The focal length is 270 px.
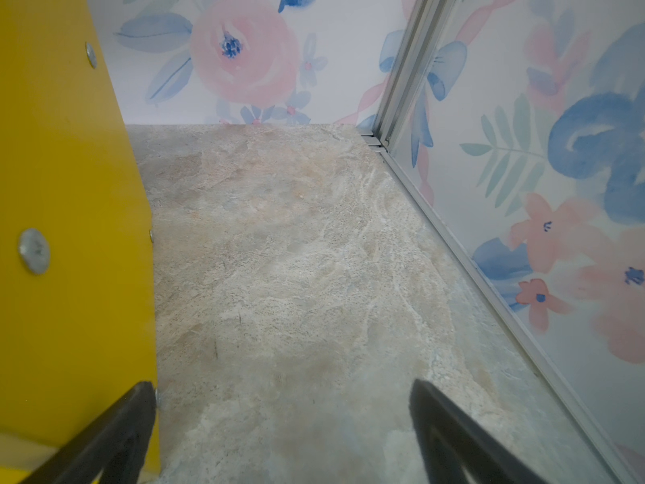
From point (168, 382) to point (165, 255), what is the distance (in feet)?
0.335

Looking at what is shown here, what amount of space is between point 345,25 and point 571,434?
44.4cm

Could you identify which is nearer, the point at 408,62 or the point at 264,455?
the point at 264,455

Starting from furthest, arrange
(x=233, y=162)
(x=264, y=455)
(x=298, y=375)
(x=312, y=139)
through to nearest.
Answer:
(x=312, y=139) → (x=233, y=162) → (x=298, y=375) → (x=264, y=455)

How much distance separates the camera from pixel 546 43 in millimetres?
284

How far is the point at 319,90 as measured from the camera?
0.416 m

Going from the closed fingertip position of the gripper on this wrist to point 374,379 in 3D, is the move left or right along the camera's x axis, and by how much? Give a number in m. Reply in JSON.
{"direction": "right", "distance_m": 0.051}

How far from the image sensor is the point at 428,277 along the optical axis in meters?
0.272

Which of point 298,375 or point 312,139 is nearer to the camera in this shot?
point 298,375

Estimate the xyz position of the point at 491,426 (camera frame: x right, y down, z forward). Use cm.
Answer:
(11.1, 11.7, 20.2)

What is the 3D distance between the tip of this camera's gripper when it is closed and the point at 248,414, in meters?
0.092

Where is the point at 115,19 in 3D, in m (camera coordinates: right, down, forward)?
(-0.236, -0.238, 0.276)

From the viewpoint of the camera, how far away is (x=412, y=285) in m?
0.262

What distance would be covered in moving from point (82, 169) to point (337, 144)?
0.336 meters

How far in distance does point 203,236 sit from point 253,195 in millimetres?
74

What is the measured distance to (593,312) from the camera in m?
0.273

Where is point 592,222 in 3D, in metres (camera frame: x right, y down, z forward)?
(0.224, -0.016, 0.268)

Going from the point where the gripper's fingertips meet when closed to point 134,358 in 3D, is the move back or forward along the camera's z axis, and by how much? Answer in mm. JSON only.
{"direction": "forward", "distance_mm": 26}

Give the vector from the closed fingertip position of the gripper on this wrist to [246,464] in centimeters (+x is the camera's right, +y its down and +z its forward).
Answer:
(-2.8, 6.8, 5.6)

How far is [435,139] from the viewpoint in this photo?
409mm

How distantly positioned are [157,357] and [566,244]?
358 mm

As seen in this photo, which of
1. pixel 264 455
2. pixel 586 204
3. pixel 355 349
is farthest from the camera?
pixel 586 204

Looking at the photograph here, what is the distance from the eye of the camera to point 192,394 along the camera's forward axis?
16.0 centimetres

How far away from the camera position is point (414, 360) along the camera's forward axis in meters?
0.217

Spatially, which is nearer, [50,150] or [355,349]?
[50,150]

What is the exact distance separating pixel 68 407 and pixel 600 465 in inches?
11.82

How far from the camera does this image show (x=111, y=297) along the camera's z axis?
101mm
